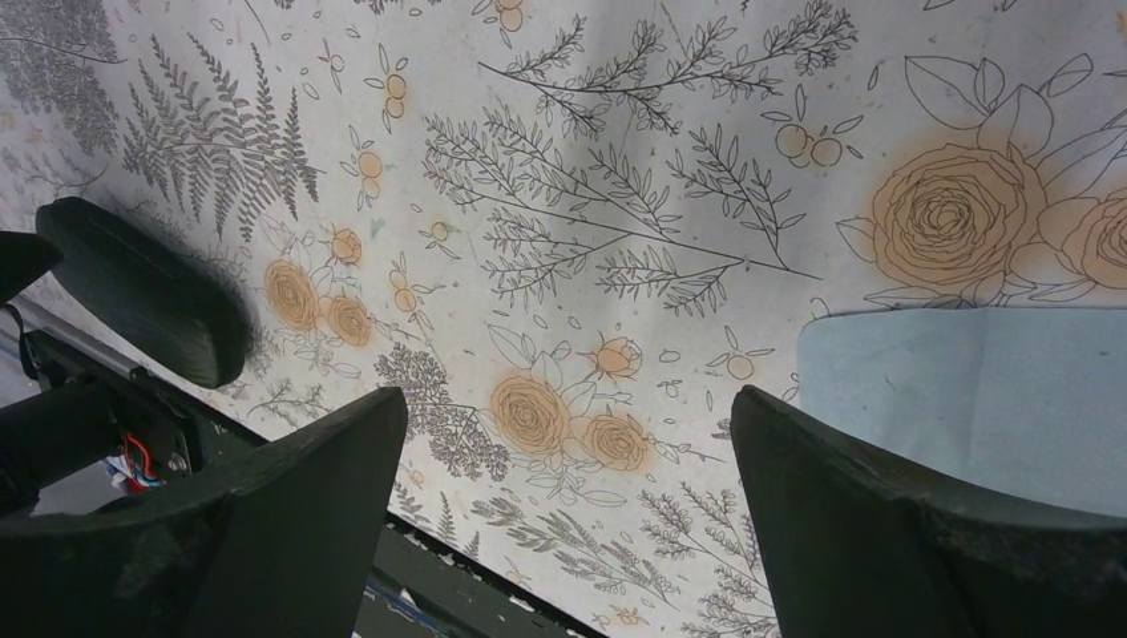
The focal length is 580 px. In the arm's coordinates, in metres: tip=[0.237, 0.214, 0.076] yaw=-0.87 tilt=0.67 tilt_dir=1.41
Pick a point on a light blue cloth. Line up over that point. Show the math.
Light blue cloth: at (984, 391)
Where the gripper would land: (658, 309)
Offset right in the image ≈ 0.102 m
Offset up in the image ≈ -0.010 m
Image right, in the arm's axes = (cos(yaw), sin(yaw)) = (cos(-0.87), sin(-0.87)) = (0.645, -0.764)
Image up, in the arm's axes = (-sin(yaw), cos(yaw)) = (0.764, 0.645)
Move = offset right · image right + offset up · image up = 0.102 · (0.645, -0.764) + (-0.010) · (0.764, 0.645) = (0.058, -0.084) m
New position = tip + move = (0.237, 0.214) + (0.058, -0.084) = (0.295, 0.130) m
Length of the move = √(0.058² + (-0.084)²) = 0.102 m
Already lined up (within 0.02 m)? 0.102 ≥ 0.02, so no
